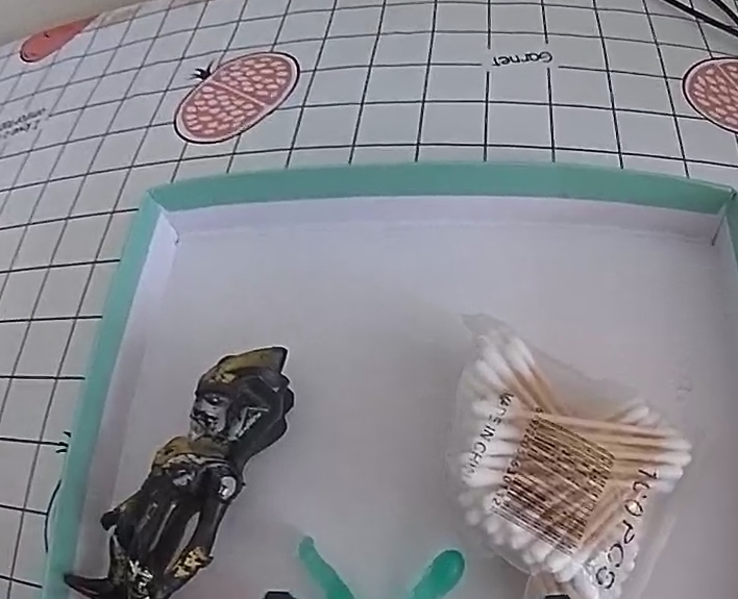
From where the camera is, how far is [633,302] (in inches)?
8.11

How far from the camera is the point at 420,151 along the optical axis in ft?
0.857

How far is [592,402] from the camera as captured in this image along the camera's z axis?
170 mm

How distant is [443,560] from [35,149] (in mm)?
307

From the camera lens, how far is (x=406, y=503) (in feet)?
0.607

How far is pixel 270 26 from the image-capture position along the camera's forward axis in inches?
13.07

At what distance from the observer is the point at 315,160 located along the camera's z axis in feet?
0.882

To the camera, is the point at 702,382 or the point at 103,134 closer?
the point at 702,382

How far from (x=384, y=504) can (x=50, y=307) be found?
0.173 metres

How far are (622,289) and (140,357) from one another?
0.172 meters

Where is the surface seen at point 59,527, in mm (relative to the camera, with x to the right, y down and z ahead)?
(-101, 69, 180)

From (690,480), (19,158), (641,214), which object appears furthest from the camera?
(19,158)

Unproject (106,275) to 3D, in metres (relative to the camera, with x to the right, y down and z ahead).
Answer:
(-0.112, -0.014, 0.260)

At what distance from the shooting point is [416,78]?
28.7 cm

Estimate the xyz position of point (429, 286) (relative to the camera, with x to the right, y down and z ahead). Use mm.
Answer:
(21, -4, 221)

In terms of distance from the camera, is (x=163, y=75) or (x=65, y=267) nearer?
(x=65, y=267)

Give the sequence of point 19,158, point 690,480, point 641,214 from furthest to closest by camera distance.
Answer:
point 19,158
point 641,214
point 690,480

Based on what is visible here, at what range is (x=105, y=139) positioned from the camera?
12.20 inches

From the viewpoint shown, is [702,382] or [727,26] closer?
[702,382]

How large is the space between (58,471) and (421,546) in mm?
141

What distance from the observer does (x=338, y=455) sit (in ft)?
0.644

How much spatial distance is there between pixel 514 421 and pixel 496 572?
47 mm

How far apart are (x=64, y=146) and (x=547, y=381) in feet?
0.924
